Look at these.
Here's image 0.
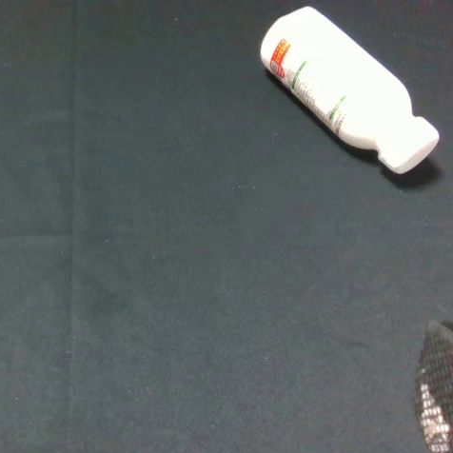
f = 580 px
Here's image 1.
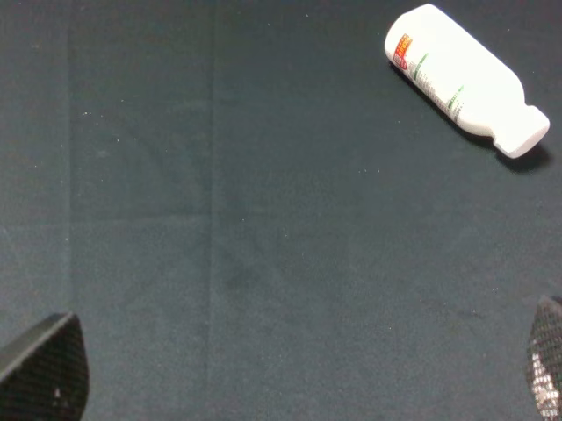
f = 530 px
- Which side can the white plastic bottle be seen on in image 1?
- Right.
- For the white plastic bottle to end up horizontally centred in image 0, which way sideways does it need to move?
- Left.
